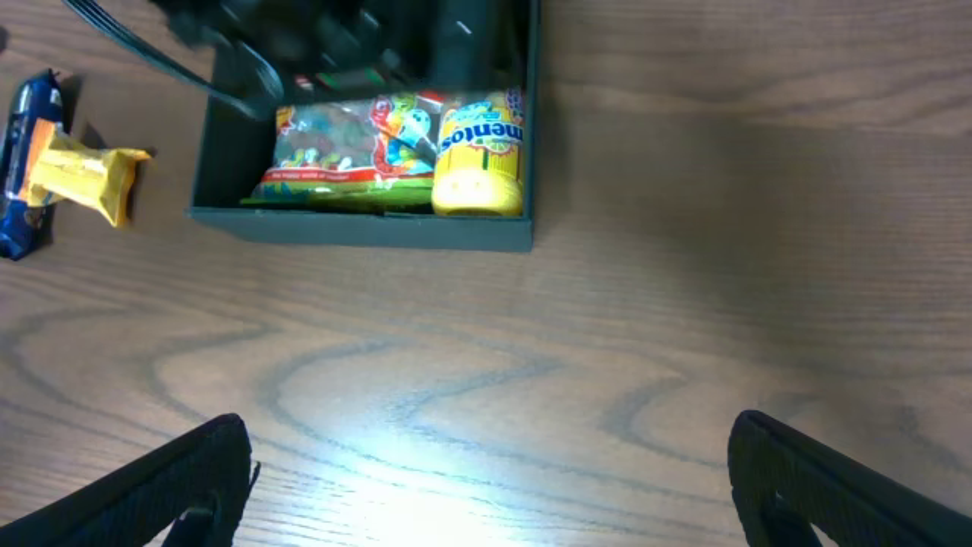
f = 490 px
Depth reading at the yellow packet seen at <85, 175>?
34.6 centimetres.
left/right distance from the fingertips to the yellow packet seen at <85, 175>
Left 28.3 centimetres.
